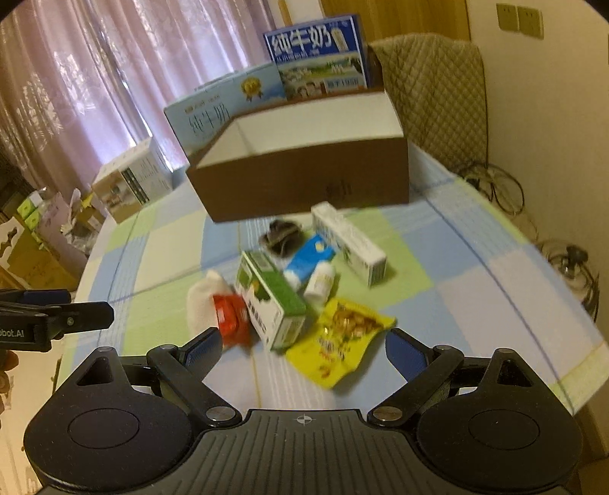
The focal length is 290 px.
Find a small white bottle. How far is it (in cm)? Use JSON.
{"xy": [320, 282], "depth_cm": 32.8}
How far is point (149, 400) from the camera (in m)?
0.055
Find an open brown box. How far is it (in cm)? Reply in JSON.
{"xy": [305, 179], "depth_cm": 40.6}
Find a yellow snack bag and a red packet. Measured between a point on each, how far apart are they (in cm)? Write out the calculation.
Yellow snack bag: at (341, 341), depth ~ 27.9 cm
Red packet: at (230, 318), depth ~ 30.0 cm
Difference in the image plane ~ 11.9 cm
Depth difference = 30.0 - 27.9 = 2.1 cm
Distance = sqrt(difference in the image plane**2 + depth difference**2) = sqrt(11.9**2 + 2.1**2) = 12.1 cm
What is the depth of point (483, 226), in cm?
34.7
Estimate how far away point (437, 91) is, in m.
0.688
